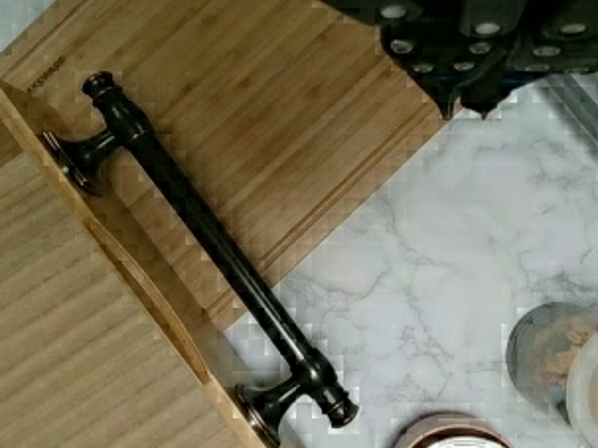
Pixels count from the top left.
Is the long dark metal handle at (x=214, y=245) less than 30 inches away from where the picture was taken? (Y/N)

Y.

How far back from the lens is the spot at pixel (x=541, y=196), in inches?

~20.3 inches.

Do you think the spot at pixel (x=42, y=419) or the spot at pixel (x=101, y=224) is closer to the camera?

The spot at pixel (x=101, y=224).

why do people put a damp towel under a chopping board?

It keeps the board from sliding around while you cut.

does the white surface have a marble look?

yes, grey veining

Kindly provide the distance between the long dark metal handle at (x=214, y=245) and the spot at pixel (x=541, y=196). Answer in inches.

~11.1 inches.

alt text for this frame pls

A dark metal handle on a wooden panel, seen from above a marbled countertop with a wooden board on it.

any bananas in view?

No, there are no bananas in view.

